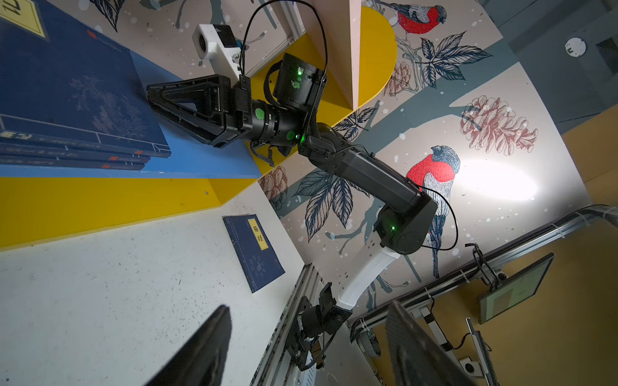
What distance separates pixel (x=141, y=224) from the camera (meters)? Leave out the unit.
0.354

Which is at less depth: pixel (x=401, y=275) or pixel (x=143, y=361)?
pixel (x=143, y=361)

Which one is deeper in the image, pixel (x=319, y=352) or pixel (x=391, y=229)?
pixel (x=319, y=352)

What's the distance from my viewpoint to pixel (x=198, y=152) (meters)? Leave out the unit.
0.338

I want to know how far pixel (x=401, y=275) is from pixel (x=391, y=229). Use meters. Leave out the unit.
0.515

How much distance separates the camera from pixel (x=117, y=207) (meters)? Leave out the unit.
0.323

